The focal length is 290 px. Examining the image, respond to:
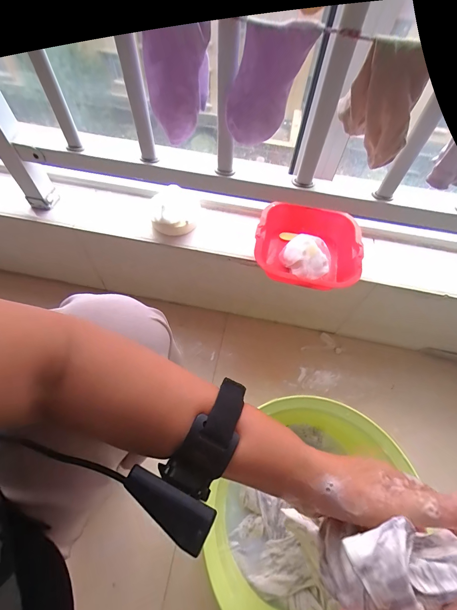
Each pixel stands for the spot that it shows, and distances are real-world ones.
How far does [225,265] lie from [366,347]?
0.423 meters

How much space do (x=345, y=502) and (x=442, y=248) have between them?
0.594 m

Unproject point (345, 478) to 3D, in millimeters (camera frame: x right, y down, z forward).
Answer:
(86, 127, 215)

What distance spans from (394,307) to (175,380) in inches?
21.17

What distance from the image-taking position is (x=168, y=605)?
18.40 inches

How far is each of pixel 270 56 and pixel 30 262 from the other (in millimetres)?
667

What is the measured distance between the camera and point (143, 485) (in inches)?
8.43

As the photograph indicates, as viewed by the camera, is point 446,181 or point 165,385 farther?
point 446,181

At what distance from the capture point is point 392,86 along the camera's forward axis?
0.313 metres

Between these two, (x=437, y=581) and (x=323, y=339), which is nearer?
(x=437, y=581)

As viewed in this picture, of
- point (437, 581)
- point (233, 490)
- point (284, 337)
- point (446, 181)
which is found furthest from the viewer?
point (284, 337)

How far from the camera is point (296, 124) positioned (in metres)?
0.490

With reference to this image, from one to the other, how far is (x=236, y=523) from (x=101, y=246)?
0.590m

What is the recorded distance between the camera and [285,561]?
1.566 ft

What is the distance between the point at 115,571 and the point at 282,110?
748 mm

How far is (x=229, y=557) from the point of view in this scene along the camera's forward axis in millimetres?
480

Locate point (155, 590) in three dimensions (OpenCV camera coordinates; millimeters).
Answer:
(-119, 464, 478)

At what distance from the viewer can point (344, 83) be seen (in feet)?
1.124

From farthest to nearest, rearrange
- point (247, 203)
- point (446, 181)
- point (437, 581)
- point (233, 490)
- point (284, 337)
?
point (284, 337)
point (247, 203)
point (233, 490)
point (446, 181)
point (437, 581)

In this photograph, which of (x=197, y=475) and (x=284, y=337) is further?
(x=284, y=337)

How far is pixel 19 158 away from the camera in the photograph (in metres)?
0.505

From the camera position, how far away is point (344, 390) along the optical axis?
69.7cm

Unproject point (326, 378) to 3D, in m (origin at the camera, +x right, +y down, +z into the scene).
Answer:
(0.233, 0.174, 0.695)
